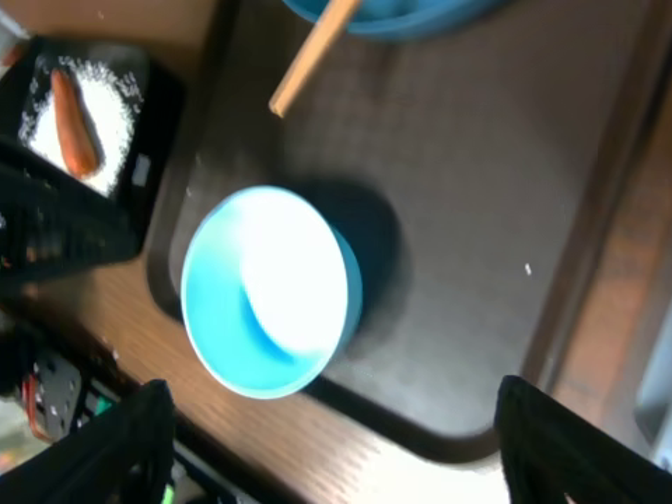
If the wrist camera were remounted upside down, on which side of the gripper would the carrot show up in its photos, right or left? right
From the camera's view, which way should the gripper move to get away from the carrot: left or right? right
